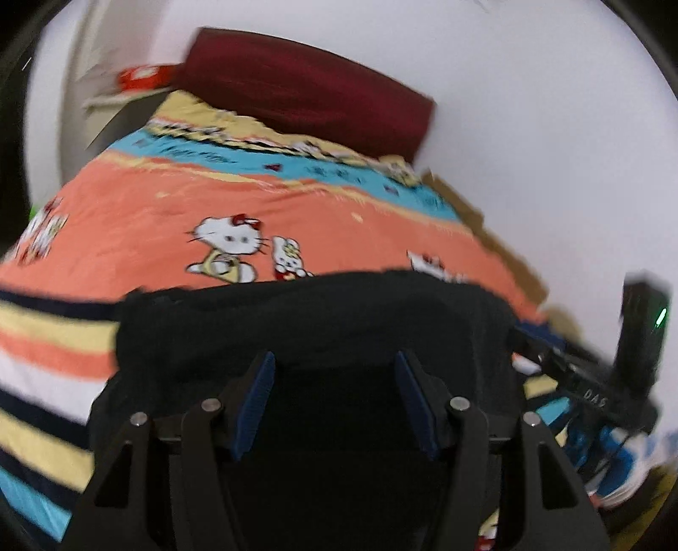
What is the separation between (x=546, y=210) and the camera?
0.73m

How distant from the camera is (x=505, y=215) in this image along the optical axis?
92.6cm

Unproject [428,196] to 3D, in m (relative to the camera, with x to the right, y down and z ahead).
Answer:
(0.450, -0.428, 1.153)

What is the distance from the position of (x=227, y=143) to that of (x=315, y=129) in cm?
54.8

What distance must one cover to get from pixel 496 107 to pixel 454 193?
554 millimetres

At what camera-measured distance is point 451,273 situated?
2.393 feet

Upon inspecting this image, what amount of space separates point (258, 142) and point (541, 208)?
1186 mm

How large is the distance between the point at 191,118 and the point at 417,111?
4.107 feet

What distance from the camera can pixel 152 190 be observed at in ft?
1.55

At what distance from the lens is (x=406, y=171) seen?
130.0cm

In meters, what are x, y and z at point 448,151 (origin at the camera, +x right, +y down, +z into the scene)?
(0.646, -0.764, 1.249)

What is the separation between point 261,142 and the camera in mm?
952

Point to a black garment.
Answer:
(297,322)

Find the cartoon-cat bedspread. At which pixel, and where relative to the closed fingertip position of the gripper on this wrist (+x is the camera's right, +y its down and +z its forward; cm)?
(297, 204), offset (-10.2, -25.3, 54.1)

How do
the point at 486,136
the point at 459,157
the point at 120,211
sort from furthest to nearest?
the point at 459,157 → the point at 486,136 → the point at 120,211

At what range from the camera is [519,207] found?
85.5 cm

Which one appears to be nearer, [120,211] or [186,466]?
[186,466]

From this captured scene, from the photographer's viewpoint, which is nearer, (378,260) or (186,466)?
(186,466)

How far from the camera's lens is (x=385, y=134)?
4.297 feet
